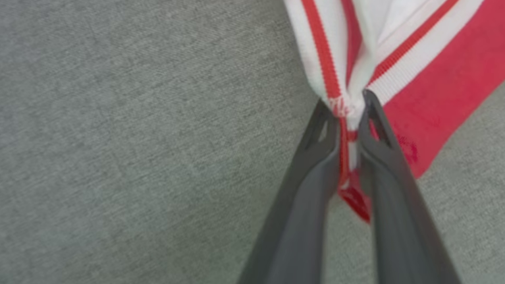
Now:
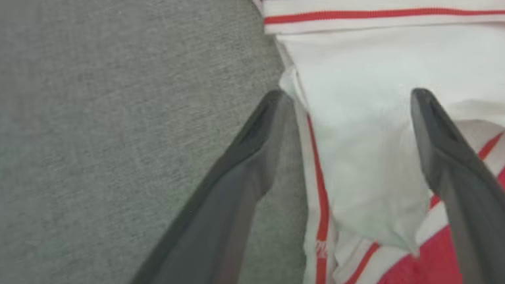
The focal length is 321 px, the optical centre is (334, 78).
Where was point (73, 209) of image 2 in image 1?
[130, 224]
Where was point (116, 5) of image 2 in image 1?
out of view
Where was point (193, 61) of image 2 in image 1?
[230, 49]
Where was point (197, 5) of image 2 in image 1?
out of view
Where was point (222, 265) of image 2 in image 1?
on the gripper
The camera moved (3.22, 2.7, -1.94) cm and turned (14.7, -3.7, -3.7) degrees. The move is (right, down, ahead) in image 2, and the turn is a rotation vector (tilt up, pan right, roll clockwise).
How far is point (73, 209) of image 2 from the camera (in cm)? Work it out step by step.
In image 1: (130, 224)
Lens distortion: too large to triangulate
Estimated depth: about 12.8 cm
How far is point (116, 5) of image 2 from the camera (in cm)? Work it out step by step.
In image 1: out of view, so can't triangulate
Estimated depth: about 15.5 cm
